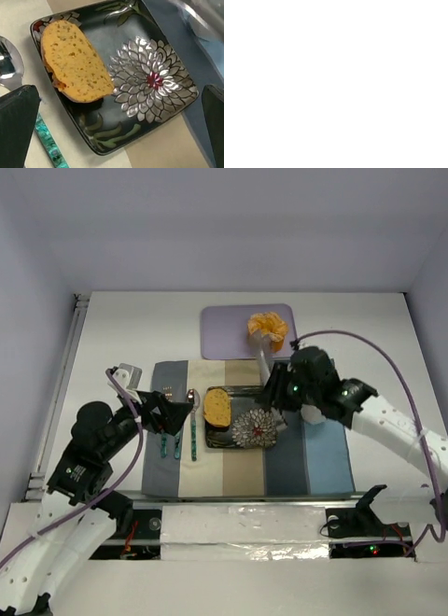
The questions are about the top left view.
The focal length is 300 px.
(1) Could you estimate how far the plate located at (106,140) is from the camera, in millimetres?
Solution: 366
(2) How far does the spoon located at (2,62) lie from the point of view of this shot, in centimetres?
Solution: 35.3
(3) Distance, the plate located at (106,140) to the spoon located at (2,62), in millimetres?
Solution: 153
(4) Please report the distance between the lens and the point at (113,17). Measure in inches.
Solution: 17.5
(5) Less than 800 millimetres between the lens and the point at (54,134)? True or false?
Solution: true
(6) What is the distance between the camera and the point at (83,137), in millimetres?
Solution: 349
